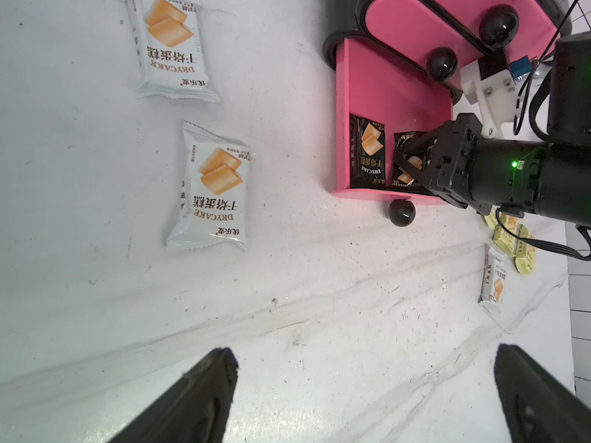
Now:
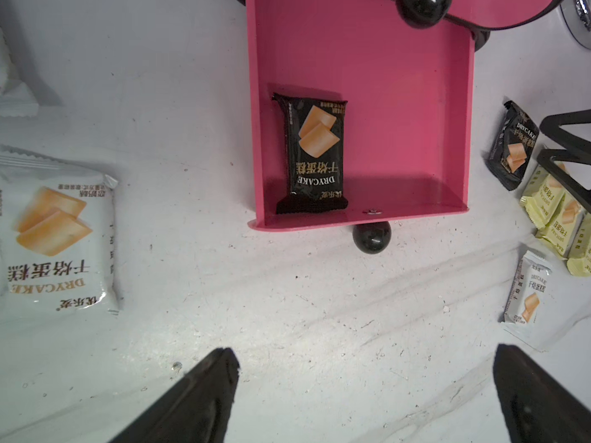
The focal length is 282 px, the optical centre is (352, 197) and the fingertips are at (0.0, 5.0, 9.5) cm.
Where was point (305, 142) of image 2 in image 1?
[364, 144]
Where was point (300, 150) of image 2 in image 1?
[362, 149]
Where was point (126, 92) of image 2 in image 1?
[258, 101]
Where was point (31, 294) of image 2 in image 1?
[203, 219]
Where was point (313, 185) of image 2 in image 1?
[369, 173]
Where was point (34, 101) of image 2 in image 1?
[217, 96]
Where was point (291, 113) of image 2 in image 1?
[358, 125]
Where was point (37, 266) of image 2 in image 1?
[208, 200]
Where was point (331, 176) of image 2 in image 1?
[378, 169]
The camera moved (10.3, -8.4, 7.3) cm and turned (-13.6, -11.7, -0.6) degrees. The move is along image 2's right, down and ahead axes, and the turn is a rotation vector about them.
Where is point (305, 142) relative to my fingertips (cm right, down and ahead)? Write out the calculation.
Match in image 1: (364, 144)
Lens distortion: small
Corrected for the turn = (364, 144) rotated by (13.6, 11.7, 0.6) degrees = (428, 67)
Parallax in x = 428 - 305 = 123 px
Pixels from centre = 428 - 352 = 76 px
Depth = (focal length * move right - pixels from centre * move ahead) / parallax = (282 * 10.3 - 76 * 7.3) / 123 = (2904.6 - 554.8) / 123 = 2349.8 / 123 = 19.1 cm
Right of the camera ≈ -3.2 cm
Down from the camera ≈ -3.5 cm
Offset = (right, down, depth) - fingertips = (-3.2, -3.5, 19.1) - (0.0, 5.0, 9.5) = (-3.2, -8.5, 9.6) cm
Between the fingers? no
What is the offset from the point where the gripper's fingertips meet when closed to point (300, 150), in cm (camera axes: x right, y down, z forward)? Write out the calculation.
Match in image 1: (362, 149)
Lens distortion: small
Corrected for the turn = (362, 149) rotated by (13.6, 11.7, 0.6) degrees = (425, 73)
Parallax in x = 425 - 300 = 125 px
Pixels from centre = 425 - 352 = 73 px
Depth = (focal length * move right - pixels from centre * move ahead) / parallax = (282 * 10.3 - 73 * 7.3) / 125 = (2904.6 - 532.9) / 125 = 2371.7 / 125 = 19.0 cm
Right of the camera ≈ -3.5 cm
Down from the camera ≈ -3.0 cm
Offset = (right, down, depth) - fingertips = (-3.5, -3.0, 19.0) - (0.0, 5.0, 9.5) = (-3.5, -8.0, 9.5) cm
Between the fingers? no
